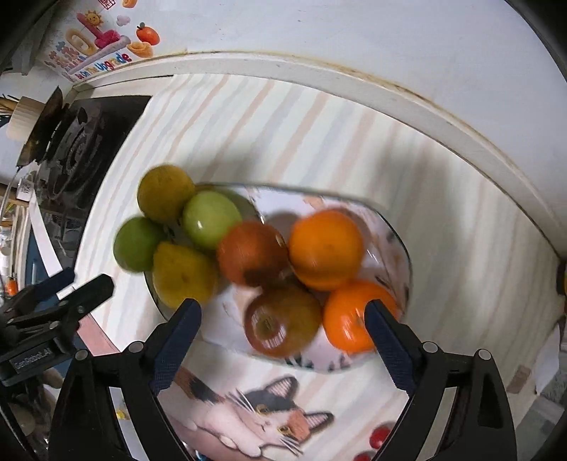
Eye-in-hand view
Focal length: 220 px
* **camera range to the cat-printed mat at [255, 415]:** 7.8 inches.
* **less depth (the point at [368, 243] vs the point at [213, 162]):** The point at [368, 243].
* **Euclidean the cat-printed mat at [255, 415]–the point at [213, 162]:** 12.1 inches.
